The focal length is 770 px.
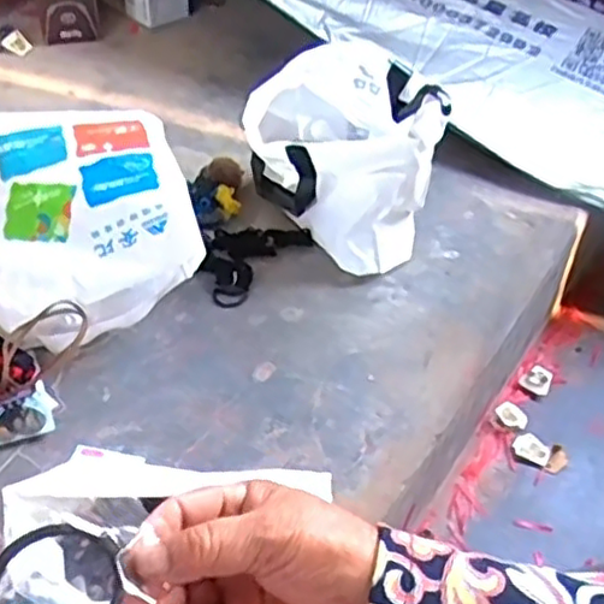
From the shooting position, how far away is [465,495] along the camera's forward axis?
1023mm

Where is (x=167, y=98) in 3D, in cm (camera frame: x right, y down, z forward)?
(-24.7, -37.5, 144.5)

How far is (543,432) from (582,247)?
357mm

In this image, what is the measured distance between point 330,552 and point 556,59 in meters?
1.334

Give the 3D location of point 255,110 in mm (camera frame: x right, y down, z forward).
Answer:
(-62, -258, 1054)

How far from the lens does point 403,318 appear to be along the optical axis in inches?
39.81

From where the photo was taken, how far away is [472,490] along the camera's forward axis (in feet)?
3.382

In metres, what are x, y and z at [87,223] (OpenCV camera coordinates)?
(-0.260, -0.095, 0.941)

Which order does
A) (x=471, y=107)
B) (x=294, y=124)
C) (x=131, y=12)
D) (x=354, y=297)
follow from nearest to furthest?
(x=354, y=297) → (x=294, y=124) → (x=471, y=107) → (x=131, y=12)

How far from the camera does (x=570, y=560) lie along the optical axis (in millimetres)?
951

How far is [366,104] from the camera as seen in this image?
115.9 centimetres

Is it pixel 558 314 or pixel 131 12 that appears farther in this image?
pixel 131 12

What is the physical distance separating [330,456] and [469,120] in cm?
83.7

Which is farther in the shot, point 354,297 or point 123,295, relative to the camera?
point 354,297

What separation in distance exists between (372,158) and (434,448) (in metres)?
0.372

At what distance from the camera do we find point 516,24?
1.507m

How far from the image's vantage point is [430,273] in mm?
1084

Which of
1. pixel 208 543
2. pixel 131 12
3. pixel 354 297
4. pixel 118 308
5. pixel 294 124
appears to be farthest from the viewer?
pixel 131 12

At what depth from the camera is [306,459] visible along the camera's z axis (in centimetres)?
82.8

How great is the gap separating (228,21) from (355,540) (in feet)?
5.154

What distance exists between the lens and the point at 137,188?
94.6cm

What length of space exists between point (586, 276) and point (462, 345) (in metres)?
0.451

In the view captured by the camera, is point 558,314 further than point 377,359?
Yes
